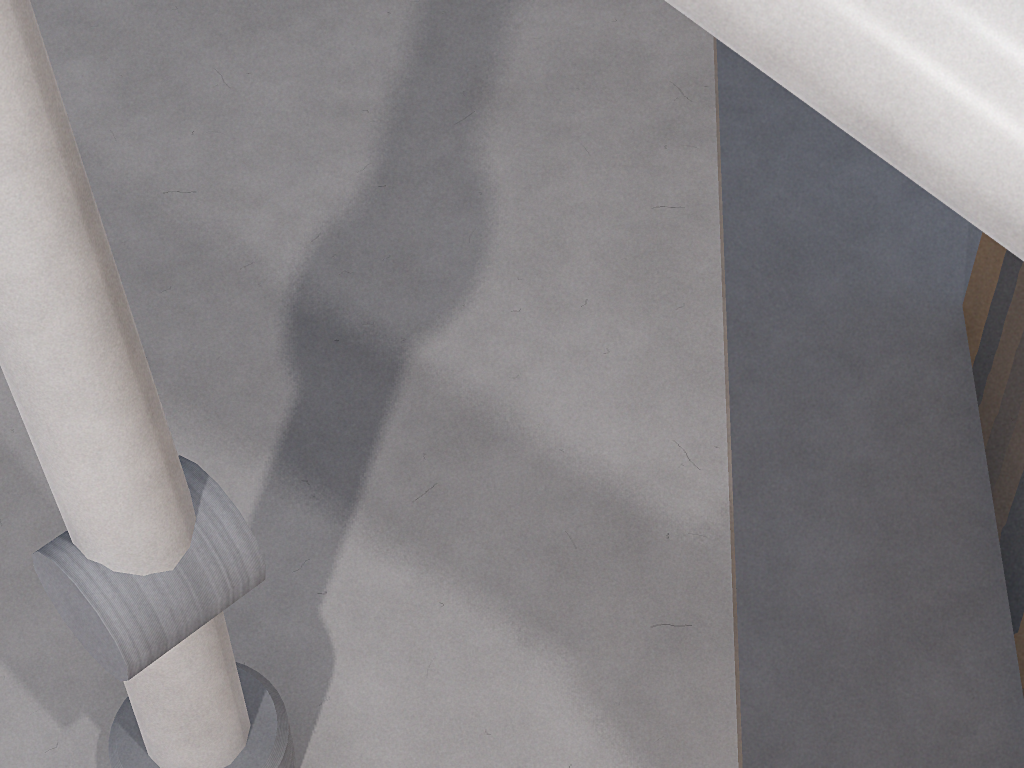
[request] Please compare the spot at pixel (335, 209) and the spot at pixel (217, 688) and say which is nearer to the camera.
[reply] The spot at pixel (217, 688)
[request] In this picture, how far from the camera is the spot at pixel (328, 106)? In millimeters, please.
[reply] Approx. 985 millimetres
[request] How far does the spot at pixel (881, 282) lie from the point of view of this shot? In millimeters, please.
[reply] Approx. 1844 millimetres
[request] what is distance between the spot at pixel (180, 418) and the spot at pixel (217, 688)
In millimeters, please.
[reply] Approx. 224 millimetres
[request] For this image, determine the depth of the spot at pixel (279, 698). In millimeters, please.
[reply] Approx. 702 millimetres
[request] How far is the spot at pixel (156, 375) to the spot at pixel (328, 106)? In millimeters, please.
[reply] Approx. 212 millimetres
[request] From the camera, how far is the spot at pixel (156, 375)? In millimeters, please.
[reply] Approx. 855 millimetres
